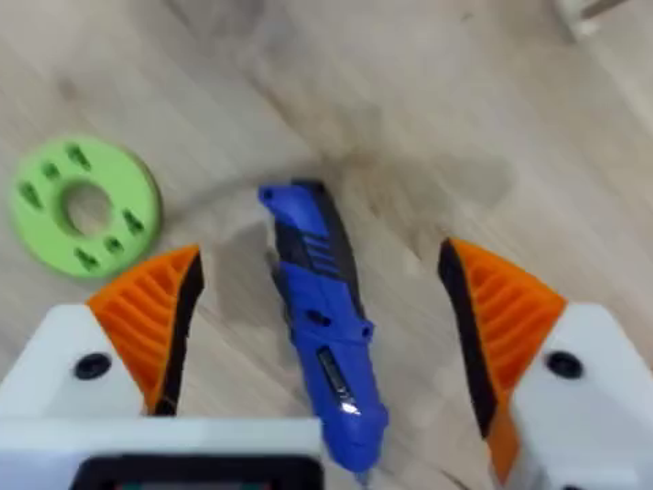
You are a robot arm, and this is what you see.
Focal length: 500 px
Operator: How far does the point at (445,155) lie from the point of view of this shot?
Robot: About 0.35 metres.
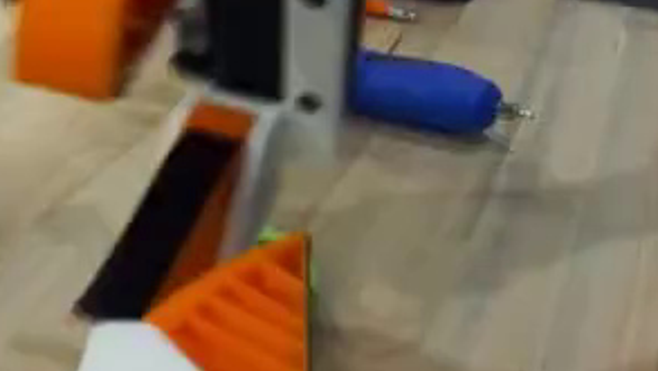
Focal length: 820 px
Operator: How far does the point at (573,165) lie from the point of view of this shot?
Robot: About 0.56 metres.
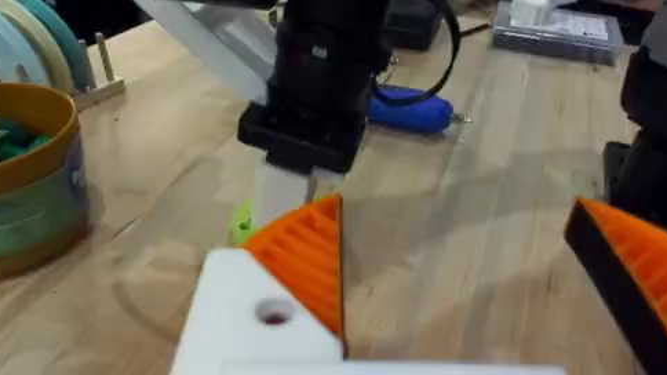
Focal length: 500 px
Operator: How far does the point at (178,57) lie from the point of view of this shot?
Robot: About 0.72 metres.
